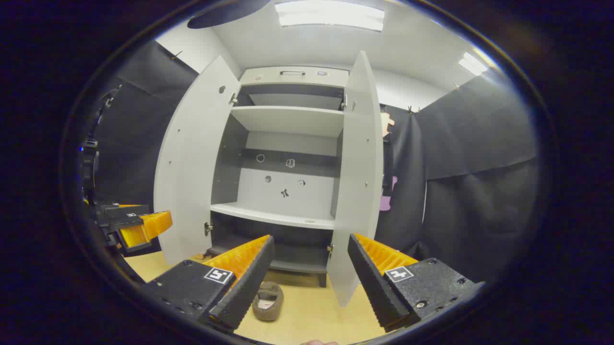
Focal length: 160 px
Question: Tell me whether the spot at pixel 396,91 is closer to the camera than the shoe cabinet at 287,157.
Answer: Nope.

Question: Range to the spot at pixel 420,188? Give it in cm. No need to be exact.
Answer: 95cm or so.

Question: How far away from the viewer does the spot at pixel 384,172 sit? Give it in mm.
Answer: The camera is 1011mm from the spot at pixel 384,172.

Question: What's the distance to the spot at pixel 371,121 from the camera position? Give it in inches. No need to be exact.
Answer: Around 10in.

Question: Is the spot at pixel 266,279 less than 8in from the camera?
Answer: Nope.

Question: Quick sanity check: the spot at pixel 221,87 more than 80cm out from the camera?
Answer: Nope.

